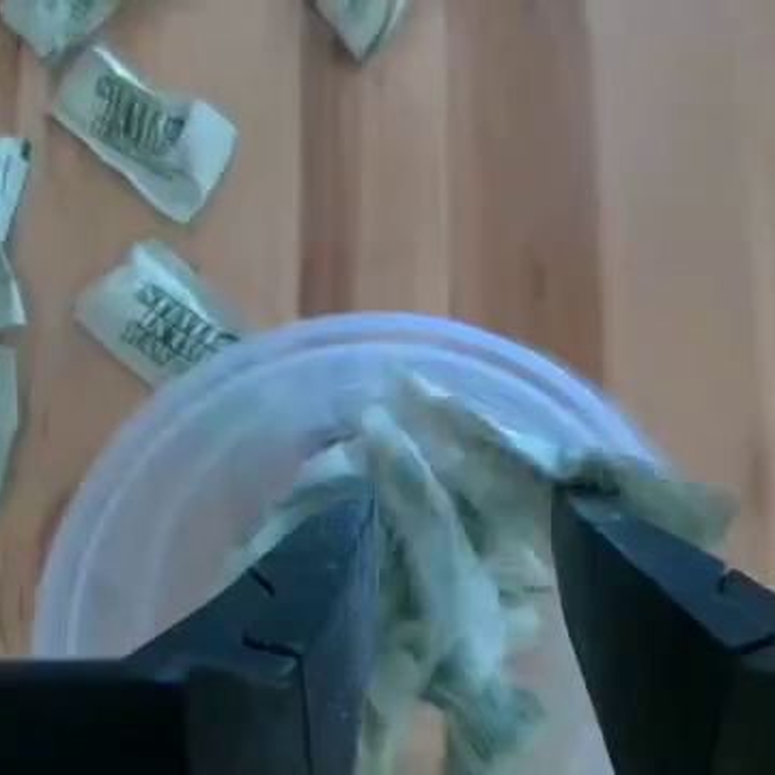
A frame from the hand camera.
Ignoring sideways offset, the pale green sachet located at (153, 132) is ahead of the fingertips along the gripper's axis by 12.5 cm.
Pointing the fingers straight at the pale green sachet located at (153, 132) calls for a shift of 8.6 cm to the left and 5.5 cm up.
